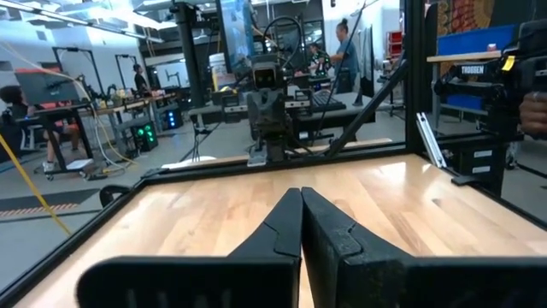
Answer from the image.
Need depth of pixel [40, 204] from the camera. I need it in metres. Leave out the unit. 3.1
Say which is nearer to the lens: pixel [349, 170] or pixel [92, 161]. pixel [349, 170]
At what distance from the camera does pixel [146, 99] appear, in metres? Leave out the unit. 4.8
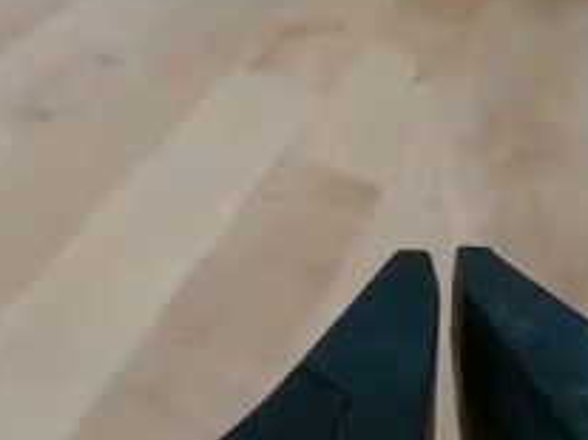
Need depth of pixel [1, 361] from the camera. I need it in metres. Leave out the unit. 0.3
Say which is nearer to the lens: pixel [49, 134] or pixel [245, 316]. pixel [245, 316]
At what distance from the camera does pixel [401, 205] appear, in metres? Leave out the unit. 0.4
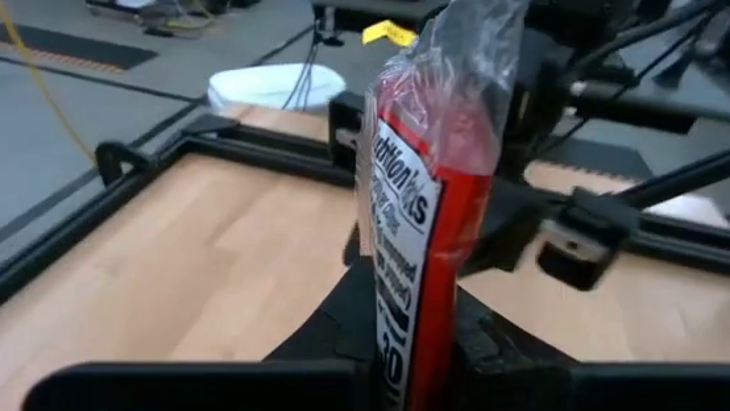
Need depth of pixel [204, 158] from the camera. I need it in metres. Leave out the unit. 0.6
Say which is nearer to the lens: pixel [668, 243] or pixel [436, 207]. pixel [436, 207]
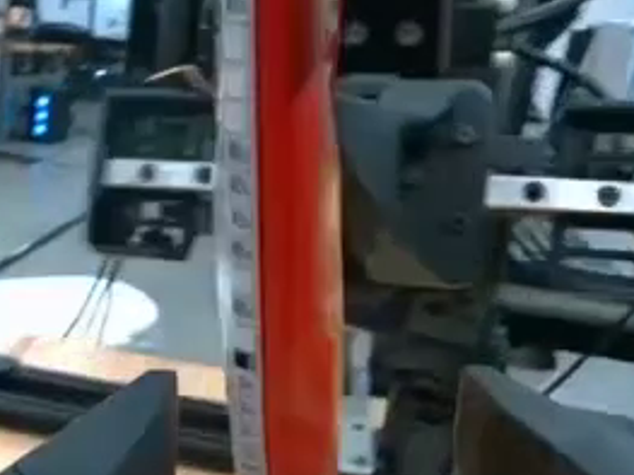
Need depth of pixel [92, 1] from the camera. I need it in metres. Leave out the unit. 5.4
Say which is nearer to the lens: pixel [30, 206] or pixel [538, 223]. pixel [538, 223]
